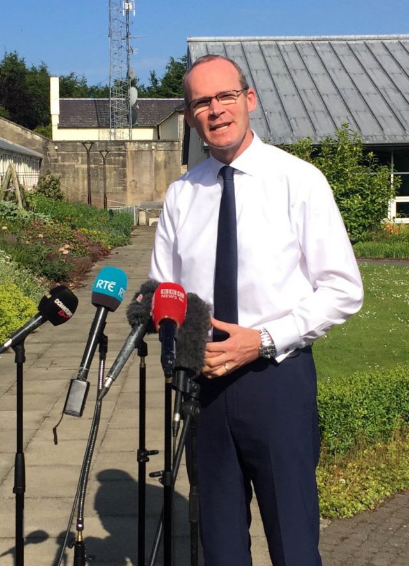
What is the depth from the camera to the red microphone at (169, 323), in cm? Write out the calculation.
Edges: (177, 284), (165, 377)
True span parallel to the image plane ≈ 26.5 cm
Apparent span = √((177 − 165)² + (377 − 284)²) = 94 px
Focal length ≈ 770 px
Depth = focal length × true span / apparent span = 770 × 26.5 / 94 = 217.1 cm
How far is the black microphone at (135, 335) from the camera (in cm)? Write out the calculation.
Edges: (142, 285), (102, 399)
True span parallel to the image plane ≈ 37.3 cm
Apparent span = √((142 − 102)² + (399 − 285)²) = 121 px
Depth = focal length × true span / apparent span = 770 × 37.3 / 121 = 237.4 cm
